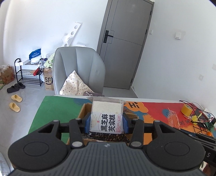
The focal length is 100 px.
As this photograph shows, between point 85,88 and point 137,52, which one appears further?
point 137,52

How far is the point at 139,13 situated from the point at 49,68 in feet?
6.005

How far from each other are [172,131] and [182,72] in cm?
118.7

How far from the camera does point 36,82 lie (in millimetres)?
1626

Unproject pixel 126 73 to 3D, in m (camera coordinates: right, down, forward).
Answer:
(0.400, -0.352, 2.017)

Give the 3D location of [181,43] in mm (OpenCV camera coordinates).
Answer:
(914, -574, 873)

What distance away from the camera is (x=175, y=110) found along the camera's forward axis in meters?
0.518

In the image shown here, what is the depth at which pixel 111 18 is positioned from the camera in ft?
4.603

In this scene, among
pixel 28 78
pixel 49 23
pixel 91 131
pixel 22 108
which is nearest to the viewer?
pixel 91 131

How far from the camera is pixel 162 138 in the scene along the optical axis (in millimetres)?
60

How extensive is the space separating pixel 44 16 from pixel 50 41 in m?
0.518

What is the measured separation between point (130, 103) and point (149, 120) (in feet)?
0.433

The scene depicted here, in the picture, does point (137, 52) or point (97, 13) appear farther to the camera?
point (137, 52)

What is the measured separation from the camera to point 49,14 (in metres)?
1.150

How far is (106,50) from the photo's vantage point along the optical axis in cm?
170.0

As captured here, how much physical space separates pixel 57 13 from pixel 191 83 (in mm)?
2162

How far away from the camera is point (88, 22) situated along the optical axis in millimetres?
1385

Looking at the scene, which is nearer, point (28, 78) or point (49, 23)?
point (49, 23)

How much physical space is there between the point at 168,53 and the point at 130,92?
1.191m

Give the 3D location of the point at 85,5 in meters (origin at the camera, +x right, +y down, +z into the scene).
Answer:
(-0.351, -1.422, 1.208)

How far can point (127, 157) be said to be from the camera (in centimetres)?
4.7

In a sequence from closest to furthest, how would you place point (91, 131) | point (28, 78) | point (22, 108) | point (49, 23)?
point (91, 131)
point (22, 108)
point (49, 23)
point (28, 78)

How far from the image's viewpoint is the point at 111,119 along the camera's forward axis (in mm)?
131
